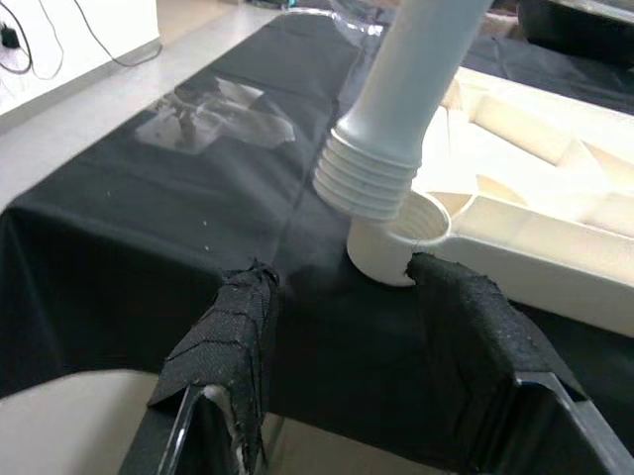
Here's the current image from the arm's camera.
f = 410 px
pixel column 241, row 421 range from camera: 6.3 centimetres.
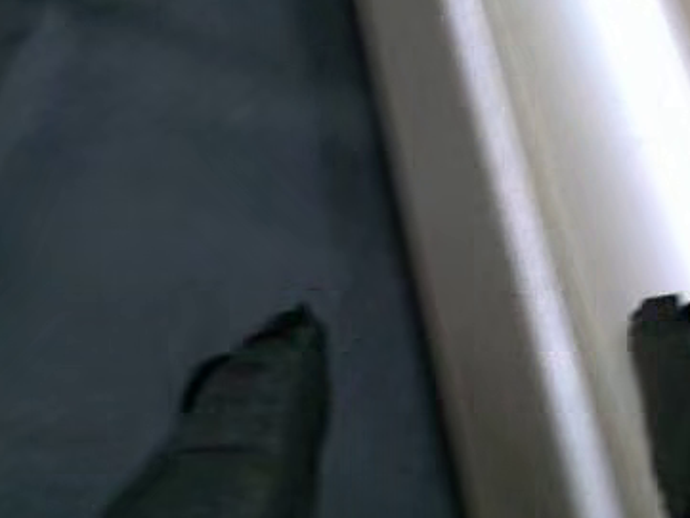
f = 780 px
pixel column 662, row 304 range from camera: 8.2 centimetres.
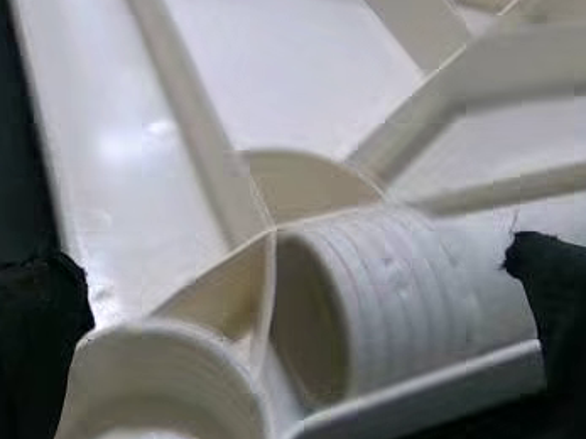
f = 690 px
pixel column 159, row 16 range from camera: 25.9 centimetres.
